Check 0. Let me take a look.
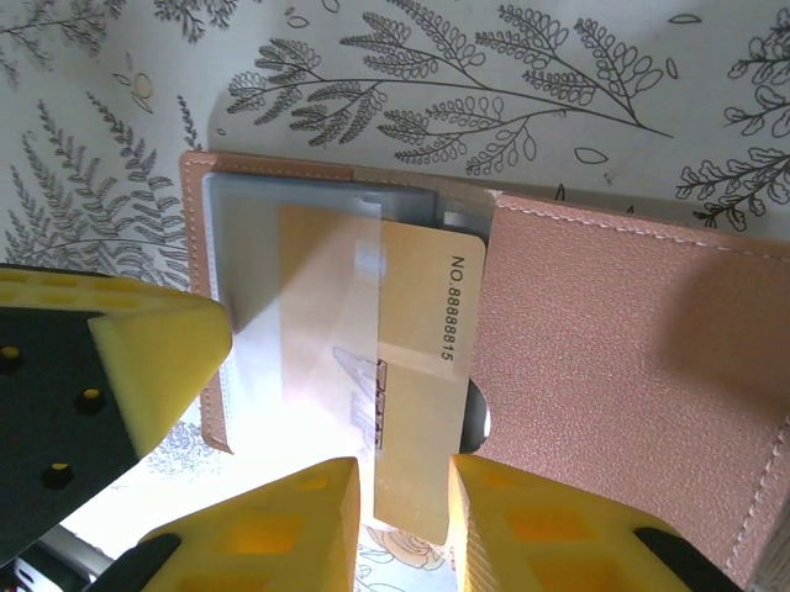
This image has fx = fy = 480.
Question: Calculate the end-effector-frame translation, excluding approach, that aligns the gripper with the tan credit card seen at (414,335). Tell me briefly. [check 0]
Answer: Move the gripper 3 millimetres right and 16 millimetres up.

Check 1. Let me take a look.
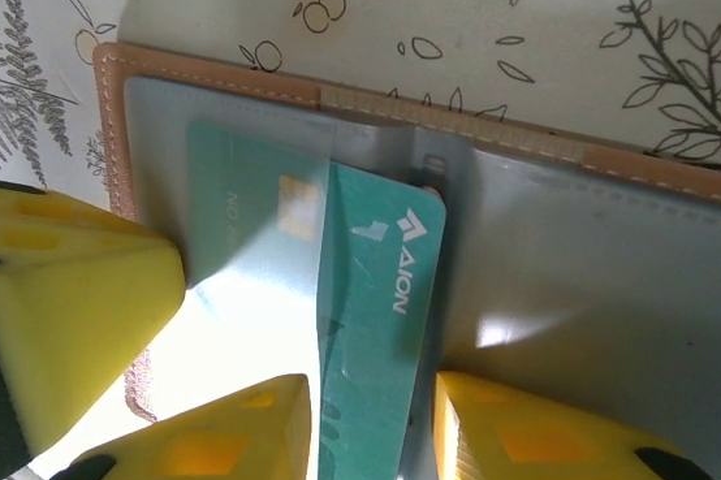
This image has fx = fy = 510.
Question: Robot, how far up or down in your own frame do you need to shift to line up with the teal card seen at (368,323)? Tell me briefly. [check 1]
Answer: Target offset 15 millimetres up.

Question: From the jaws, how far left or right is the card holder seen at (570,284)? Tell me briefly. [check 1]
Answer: My estimate is 30 millimetres right.

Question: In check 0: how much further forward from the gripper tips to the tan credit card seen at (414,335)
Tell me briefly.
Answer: 29 millimetres in the pointing direction.

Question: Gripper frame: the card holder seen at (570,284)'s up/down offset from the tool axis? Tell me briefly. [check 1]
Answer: Go 28 millimetres up.

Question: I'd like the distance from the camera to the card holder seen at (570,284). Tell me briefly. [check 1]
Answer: It's about 77 millimetres away.

